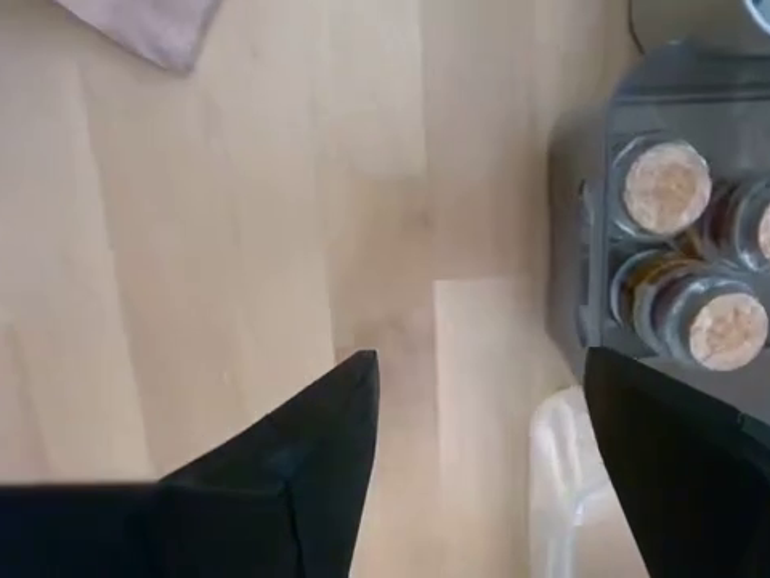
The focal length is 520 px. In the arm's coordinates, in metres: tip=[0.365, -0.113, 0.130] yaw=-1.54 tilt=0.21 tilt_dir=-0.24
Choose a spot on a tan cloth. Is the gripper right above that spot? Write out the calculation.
Tan cloth: at (159, 26)
Where the gripper would land: (438, 283)
Offset right in the image ~ -0.115 m
Offset up in the image ~ 0.107 m
Image right, in the arm's axes = (cos(yaw), sin(yaw)) = (cos(-1.54), sin(-1.54)) = (0.031, -1.000)
Image up, in the arm's axes = (-sin(yaw), cos(yaw)) = (1.000, 0.031)
Move = offset right * image right + offset up * image up = -0.115 * (0.031, -1.000) + 0.107 * (1.000, 0.031) = (0.103, 0.118) m
Target = tip + move = (0.365, -0.113) + (0.103, 0.118) = (0.468, 0.005) m
Distance to move = sqrt(0.103**2 + 0.118**2) = 0.157 m
Lined up (within 0.02 m)? 0.157 >= 0.02, so no
